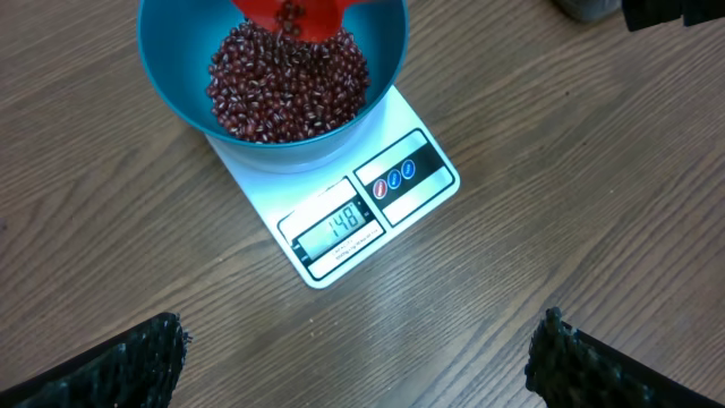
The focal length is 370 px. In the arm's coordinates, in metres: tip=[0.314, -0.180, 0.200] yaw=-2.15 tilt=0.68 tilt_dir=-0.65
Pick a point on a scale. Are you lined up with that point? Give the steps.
Scale: pixel (419, 194)
Where the gripper would land if it went straight down: (347, 303)
Gap right in the image ≈ 0.057 m
Gap up in the image ≈ 0.088 m
Image right, in the arm's axes = (cos(yaw), sin(yaw)) = (cos(-2.15), sin(-2.15)) = (-0.547, -0.837)
Image up, in the arm's axes = (-sin(yaw), cos(yaw)) = (0.837, -0.547)
Move = gap right · image right + gap up · image up = 0.057 · (-0.547, -0.837) + 0.088 · (0.837, -0.547) = (0.042, -0.096) m
New position = tip + move = (0.314, -0.180) + (0.042, -0.096) = (0.356, -0.276) m
Distance to move = √(0.042² + (-0.096)²) = 0.105 m
Lined up (within 0.02 m)? 0.105 ≥ 0.02, so no
